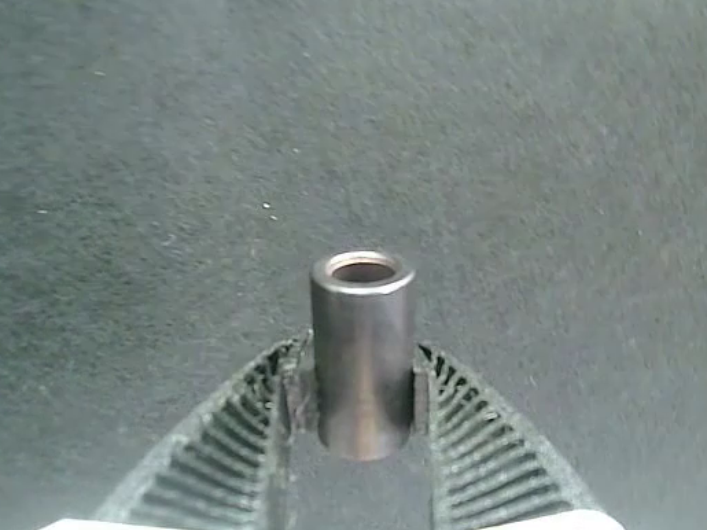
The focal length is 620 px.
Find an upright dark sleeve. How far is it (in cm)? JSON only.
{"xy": [361, 320], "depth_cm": 10.9}
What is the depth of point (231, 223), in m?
0.174
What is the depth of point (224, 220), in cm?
17.3
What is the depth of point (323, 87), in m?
0.192
